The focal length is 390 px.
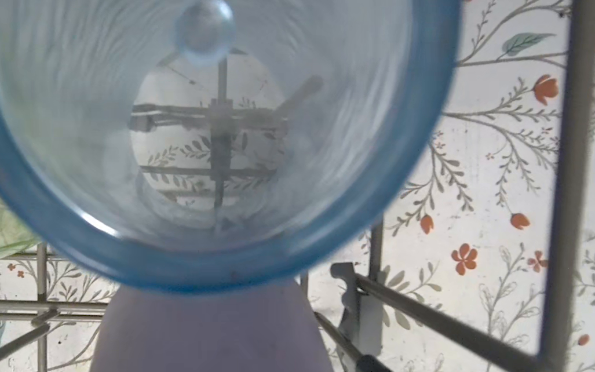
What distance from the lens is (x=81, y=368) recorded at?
0.202 meters

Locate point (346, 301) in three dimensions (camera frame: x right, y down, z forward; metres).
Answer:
(0.018, 0.045, 0.163)

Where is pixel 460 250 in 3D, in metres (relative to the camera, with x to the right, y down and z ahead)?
(0.095, 0.039, 0.259)

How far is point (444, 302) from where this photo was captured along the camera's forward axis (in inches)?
10.06

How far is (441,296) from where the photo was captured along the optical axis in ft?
0.838

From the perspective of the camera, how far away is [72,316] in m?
0.201

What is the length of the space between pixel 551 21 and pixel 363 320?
0.715ft

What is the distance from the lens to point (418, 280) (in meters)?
0.252

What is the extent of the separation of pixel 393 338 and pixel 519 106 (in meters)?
0.150

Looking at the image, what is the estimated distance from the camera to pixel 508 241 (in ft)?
0.874

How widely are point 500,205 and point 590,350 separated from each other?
104 millimetres

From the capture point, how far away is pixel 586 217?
0.278 metres

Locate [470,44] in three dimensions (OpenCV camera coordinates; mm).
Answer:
(96, -75, 266)

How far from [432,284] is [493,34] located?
14.3 cm

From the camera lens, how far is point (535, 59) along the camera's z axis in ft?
0.900

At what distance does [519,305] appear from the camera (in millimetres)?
266
